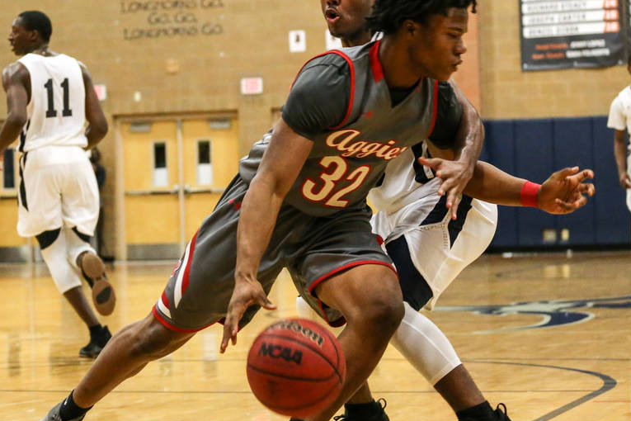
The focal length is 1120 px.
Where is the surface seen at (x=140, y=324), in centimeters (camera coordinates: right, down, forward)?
(-54, 35, 346)

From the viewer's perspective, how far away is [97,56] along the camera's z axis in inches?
699

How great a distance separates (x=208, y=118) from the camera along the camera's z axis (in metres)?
17.7

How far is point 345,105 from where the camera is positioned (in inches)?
124

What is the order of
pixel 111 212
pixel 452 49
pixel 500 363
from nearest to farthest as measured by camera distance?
pixel 452 49 < pixel 500 363 < pixel 111 212

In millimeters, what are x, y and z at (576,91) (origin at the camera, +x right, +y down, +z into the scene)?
(3723, -1704, 15915)

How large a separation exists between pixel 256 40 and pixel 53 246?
35.5 feet

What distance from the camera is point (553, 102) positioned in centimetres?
1602

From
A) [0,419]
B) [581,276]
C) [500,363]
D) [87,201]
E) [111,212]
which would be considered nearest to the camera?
[0,419]

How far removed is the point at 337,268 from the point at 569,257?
12355 millimetres

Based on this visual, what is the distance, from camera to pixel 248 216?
308 cm

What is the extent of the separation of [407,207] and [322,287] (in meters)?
0.72

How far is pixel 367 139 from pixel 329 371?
71cm

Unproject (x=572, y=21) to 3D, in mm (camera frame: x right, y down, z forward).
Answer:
(3625, -2664, 15763)

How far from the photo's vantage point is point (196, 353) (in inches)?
263

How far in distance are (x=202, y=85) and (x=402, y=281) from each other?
46.3 feet

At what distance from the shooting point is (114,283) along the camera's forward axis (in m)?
13.0

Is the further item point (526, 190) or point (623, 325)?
point (623, 325)

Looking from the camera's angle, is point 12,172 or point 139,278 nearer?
point 139,278

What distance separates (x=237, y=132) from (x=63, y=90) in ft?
34.9

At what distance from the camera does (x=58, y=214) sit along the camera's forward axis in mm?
6736

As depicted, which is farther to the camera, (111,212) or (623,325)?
(111,212)

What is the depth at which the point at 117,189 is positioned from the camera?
58.5ft
